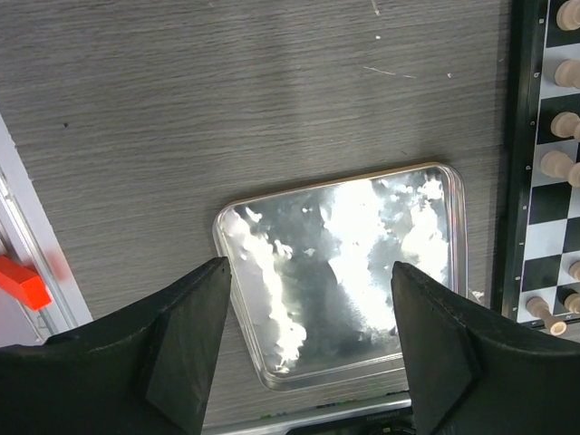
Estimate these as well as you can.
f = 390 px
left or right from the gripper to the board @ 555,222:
right
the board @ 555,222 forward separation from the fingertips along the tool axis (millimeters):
109
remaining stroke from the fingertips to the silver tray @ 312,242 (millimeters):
98
